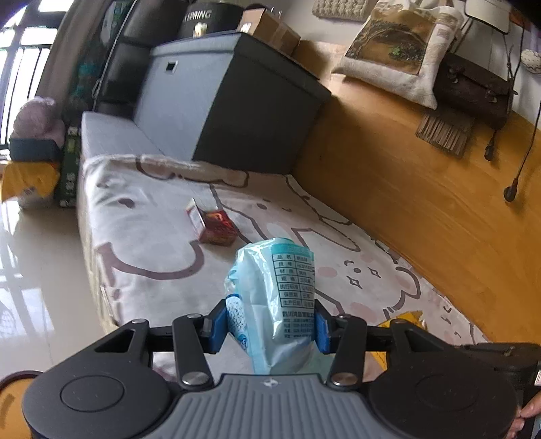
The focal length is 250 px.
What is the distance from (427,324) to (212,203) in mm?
485

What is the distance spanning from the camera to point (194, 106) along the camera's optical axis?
537 mm

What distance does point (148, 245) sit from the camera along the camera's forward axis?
0.28 metres

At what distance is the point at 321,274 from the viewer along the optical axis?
0.41m

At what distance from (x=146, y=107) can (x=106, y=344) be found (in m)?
1.00

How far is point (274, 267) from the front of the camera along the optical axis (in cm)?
12.6

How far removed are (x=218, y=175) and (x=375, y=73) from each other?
1.603 ft

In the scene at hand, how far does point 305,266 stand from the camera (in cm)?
13.3

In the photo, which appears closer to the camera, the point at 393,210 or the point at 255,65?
the point at 255,65

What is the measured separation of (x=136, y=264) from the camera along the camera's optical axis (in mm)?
249

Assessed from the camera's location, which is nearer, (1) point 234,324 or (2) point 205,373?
(2) point 205,373

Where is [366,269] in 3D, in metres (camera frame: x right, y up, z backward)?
(0.201, -0.049, -0.499)

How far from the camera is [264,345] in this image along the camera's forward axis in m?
0.11

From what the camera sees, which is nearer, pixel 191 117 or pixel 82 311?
pixel 191 117

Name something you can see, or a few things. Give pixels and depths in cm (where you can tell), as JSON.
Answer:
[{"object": "dark grey box", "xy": [230, 108], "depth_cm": 51.9}, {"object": "wooden ledge", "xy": [423, 189], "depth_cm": 54.7}, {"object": "dark bag", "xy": [473, 88]}, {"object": "pale blue plastic packet", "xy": [276, 287], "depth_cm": 12.1}, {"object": "red carton", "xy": [216, 225], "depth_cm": 34.7}, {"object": "cushion", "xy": [396, 51], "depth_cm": 40.9}]

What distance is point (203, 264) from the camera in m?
0.30

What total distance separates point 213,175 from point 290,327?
523 mm

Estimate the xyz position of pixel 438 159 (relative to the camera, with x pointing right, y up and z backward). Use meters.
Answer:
(0.425, 0.220, -0.505)
